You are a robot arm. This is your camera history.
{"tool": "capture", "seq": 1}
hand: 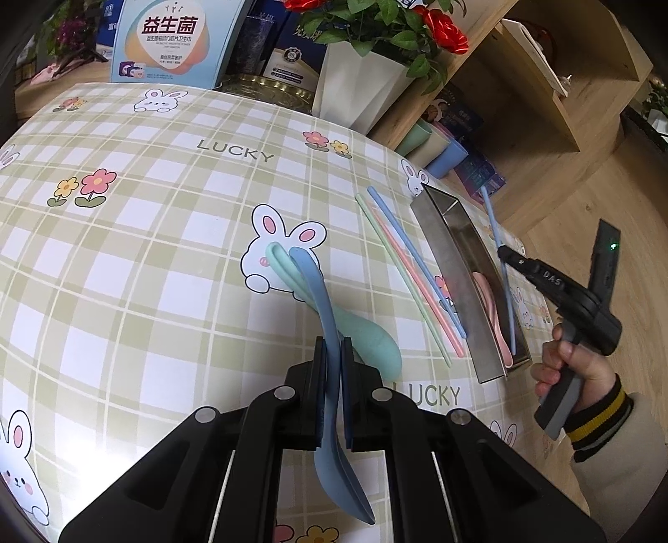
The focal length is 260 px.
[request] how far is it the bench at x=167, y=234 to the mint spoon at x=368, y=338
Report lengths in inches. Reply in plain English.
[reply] 7.0 inches or so.
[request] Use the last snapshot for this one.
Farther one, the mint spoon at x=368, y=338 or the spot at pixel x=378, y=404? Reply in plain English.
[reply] The farther one is the mint spoon at x=368, y=338.
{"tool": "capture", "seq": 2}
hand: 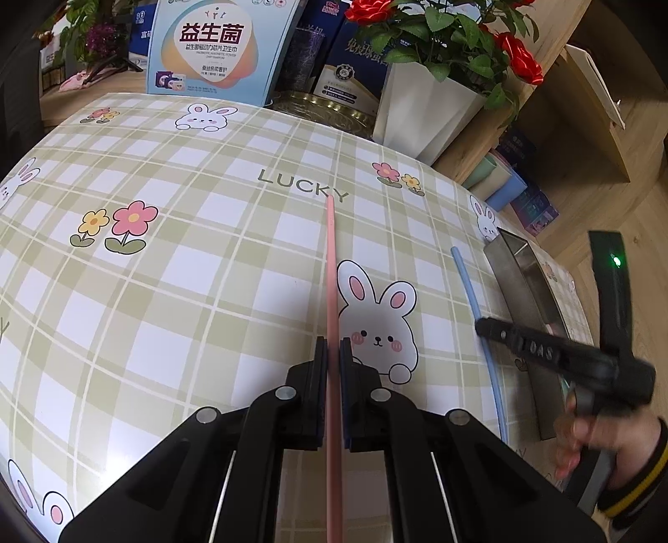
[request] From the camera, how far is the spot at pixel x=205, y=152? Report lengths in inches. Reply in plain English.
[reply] Around 8.7 inches.
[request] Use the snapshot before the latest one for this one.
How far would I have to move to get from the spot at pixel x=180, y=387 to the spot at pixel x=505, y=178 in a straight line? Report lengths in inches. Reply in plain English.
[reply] Just about 33.1 inches.
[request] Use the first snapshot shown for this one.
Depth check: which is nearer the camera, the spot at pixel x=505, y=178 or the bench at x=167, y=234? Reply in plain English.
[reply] Closer: the bench at x=167, y=234
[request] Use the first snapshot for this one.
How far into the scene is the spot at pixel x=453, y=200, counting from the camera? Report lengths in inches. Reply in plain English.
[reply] I'd estimate 14.8 inches.
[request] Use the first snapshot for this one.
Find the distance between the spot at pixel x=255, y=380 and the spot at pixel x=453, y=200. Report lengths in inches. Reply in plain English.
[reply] Straight line: 15.2 inches.
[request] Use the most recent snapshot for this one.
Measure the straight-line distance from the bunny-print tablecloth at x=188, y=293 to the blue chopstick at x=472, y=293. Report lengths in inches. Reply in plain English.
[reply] Close to 10.2 inches.
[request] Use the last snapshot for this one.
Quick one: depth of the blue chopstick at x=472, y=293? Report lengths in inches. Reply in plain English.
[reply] About 9.6 inches.
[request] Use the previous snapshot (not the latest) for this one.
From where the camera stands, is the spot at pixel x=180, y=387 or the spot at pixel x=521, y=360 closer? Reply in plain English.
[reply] The spot at pixel x=180, y=387 is closer to the camera.
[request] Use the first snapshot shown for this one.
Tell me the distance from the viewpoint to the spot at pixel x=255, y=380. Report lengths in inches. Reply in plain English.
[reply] Roughly 6.0 inches from the viewpoint.
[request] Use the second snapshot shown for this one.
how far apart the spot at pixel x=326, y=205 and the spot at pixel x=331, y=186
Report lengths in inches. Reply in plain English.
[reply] Approximately 1.3 inches.
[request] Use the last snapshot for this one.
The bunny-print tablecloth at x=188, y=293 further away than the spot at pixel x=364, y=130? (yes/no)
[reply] no
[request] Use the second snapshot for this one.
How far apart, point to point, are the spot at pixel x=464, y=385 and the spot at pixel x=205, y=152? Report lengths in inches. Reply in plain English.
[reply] About 13.0 inches.
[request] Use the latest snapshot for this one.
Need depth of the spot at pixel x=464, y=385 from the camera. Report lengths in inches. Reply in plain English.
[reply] Approximately 7.1 inches.
